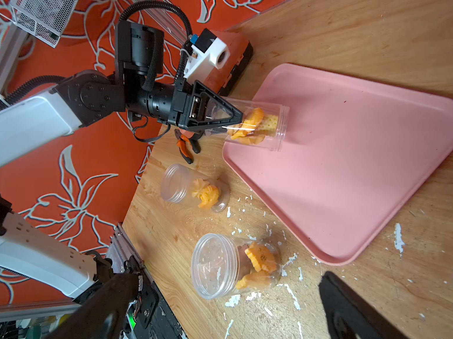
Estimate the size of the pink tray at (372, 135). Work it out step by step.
Physical size ≈ 31.7 cm
Edges: (268, 75), (408, 199)
Size in the image = √((408 − 268)² + (199 − 75)²) = 187 px
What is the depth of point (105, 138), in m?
0.688
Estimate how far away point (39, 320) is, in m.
0.737
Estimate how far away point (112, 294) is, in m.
0.081
